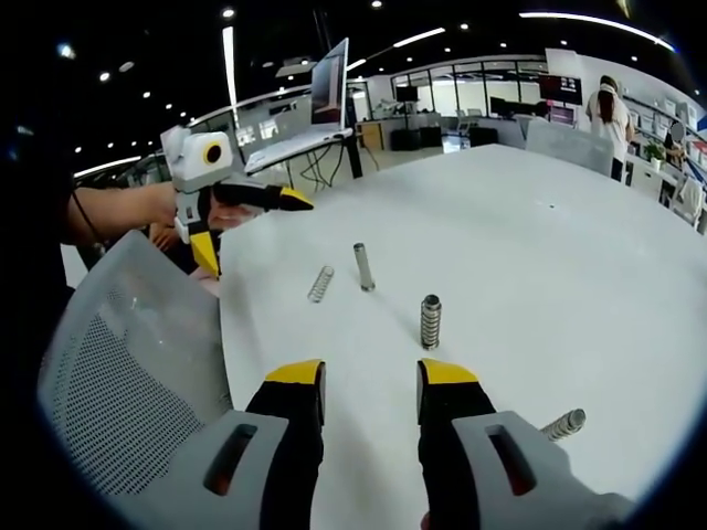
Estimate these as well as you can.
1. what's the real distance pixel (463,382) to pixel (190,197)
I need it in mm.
290 millimetres
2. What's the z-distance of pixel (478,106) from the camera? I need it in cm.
405.0 centimetres
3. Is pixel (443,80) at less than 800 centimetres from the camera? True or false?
true
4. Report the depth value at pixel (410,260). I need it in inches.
11.9 inches
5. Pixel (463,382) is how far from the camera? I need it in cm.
7.7 centimetres
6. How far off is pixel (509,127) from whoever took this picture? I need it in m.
3.128 metres
